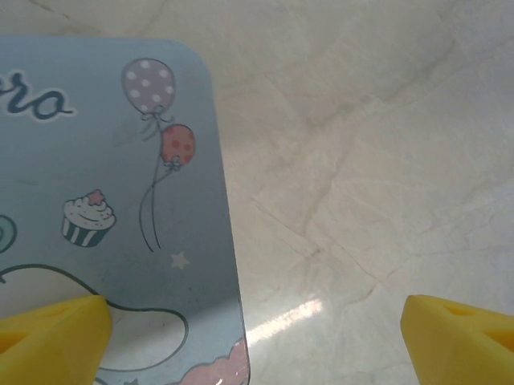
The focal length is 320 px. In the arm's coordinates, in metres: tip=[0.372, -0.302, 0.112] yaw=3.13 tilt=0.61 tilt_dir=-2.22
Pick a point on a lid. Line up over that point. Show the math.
Lid: at (104, 200)
Where the gripper would land: (237, 298)
Offset right in the image ≈ -0.040 m
Offset up in the image ≈ 0.033 m
Image right, in the arm's axes = (cos(yaw), sin(yaw)) = (cos(3.13), sin(3.13)) = (-1.000, 0.012)
Image up, in the arm's axes = (-sin(yaw), cos(yaw)) = (-0.012, -1.000)
Move = offset right · image right + offset up · image up = -0.040 · (-1.000, 0.012) + 0.033 · (-0.012, -1.000) = (0.040, -0.033) m
Target = tip + move = (0.372, -0.302) + (0.040, -0.033) = (0.412, -0.335) m
Distance to move = √(0.040² + (-0.033)²) = 0.052 m
Lined up already (within 0.02 m)? 0.052 ≥ 0.02, so no
